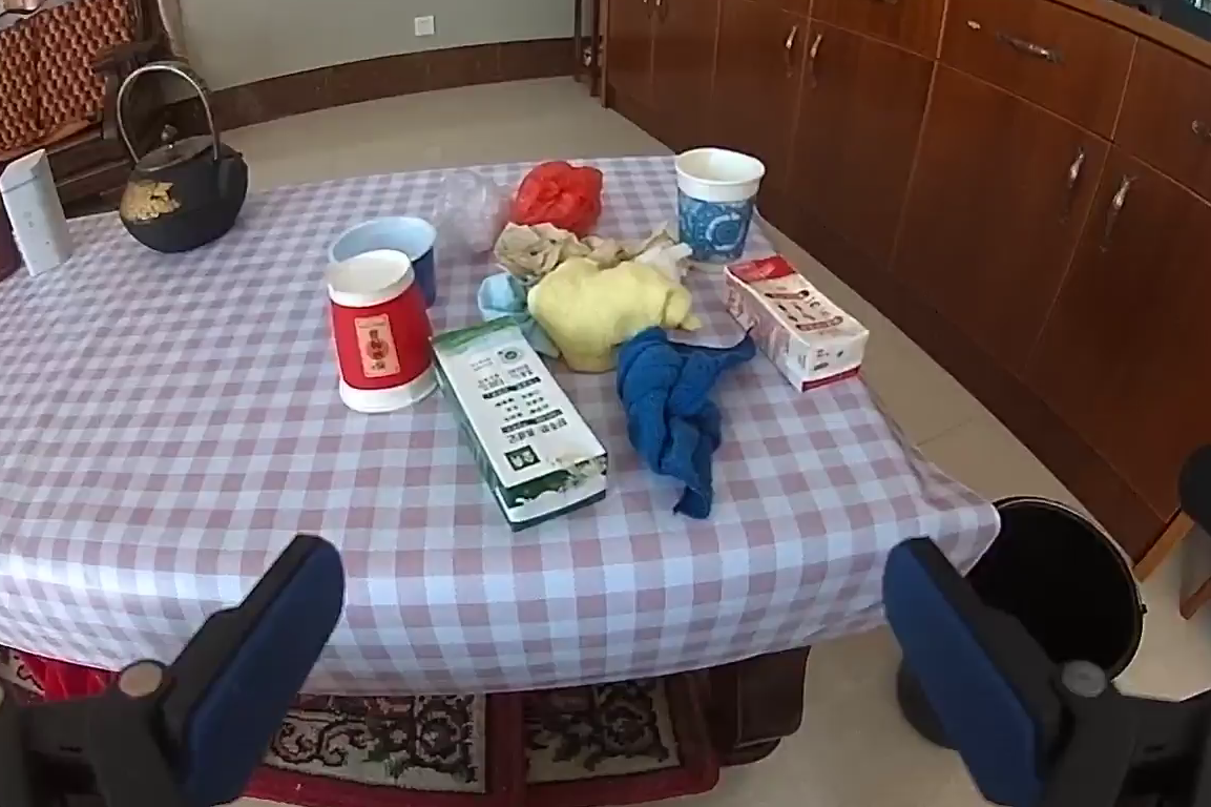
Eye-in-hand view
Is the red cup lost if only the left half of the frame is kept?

No.

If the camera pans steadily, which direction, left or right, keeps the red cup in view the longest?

Left.

